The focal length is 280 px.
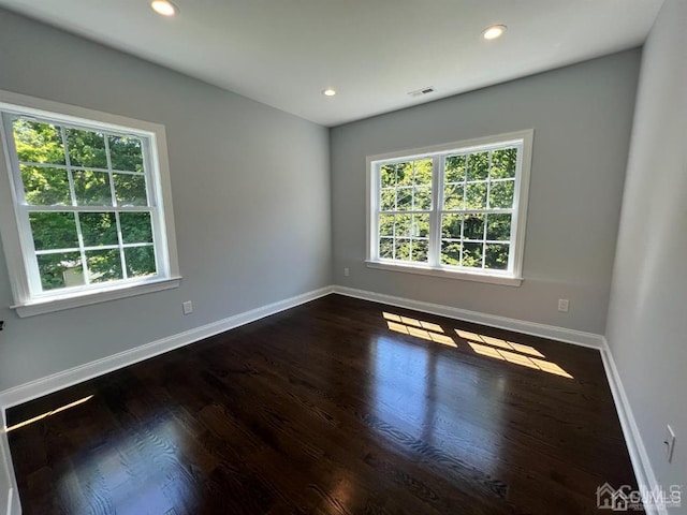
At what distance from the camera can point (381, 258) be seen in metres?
4.19

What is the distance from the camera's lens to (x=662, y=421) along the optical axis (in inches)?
47.8

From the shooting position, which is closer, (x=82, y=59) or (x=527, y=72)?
(x=82, y=59)

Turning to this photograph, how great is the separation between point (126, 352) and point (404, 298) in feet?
10.2

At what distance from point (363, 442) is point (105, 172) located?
2.85 metres

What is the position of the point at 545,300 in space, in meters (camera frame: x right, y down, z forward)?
(2.09, 0.45, 2.88)

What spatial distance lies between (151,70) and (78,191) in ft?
4.01

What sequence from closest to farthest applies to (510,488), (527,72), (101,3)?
(510,488) < (101,3) < (527,72)

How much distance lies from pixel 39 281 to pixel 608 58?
16.0 feet

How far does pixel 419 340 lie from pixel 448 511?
171 cm

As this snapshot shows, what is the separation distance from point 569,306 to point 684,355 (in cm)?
194

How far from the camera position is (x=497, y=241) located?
10.3ft

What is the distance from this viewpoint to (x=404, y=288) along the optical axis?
386 centimetres

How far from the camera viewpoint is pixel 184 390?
6.96 feet

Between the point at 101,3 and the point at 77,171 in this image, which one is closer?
the point at 101,3

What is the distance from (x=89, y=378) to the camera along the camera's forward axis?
7.44ft

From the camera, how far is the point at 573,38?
6.94 ft

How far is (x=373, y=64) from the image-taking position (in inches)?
97.7

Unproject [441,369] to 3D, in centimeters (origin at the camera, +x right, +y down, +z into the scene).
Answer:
(83, 95, 236)

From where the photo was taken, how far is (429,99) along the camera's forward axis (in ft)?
10.7

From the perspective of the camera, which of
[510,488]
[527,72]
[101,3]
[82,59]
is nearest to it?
[510,488]

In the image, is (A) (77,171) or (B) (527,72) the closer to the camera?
(A) (77,171)

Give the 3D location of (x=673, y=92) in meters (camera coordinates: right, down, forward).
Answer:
(1.76, -0.88, 1.48)
